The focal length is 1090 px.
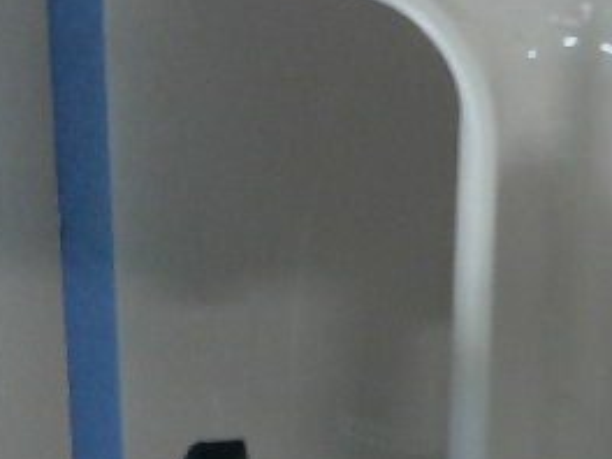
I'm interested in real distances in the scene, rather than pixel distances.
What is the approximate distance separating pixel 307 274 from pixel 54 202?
49mm

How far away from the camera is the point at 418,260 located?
0.207 metres

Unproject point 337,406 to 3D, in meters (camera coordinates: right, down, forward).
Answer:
(0.006, 0.035, 0.217)

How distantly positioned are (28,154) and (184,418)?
0.193ft

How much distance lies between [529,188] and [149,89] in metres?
0.086

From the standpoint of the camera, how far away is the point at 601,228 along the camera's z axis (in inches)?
5.78

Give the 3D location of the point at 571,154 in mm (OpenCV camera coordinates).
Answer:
(36, -10, 146)

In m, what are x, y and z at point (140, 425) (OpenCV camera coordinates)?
(-0.032, 0.039, 0.224)

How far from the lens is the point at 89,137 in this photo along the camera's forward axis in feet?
0.689

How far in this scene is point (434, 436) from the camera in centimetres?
21.6

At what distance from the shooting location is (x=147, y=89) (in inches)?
8.12

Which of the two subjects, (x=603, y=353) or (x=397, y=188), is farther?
(x=397, y=188)

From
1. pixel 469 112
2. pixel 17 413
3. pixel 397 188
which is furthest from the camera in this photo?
pixel 17 413

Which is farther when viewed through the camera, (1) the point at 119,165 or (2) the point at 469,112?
(1) the point at 119,165

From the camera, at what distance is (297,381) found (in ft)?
0.711

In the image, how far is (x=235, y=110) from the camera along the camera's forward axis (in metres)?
0.205

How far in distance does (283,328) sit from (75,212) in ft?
0.147

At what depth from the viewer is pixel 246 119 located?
0.673 feet

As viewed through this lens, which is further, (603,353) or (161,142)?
(161,142)

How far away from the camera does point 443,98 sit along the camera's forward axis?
19.9 cm

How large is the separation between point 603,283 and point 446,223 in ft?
0.194

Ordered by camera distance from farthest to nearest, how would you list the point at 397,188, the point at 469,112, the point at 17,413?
1. the point at 17,413
2. the point at 397,188
3. the point at 469,112

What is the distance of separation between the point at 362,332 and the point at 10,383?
0.228ft
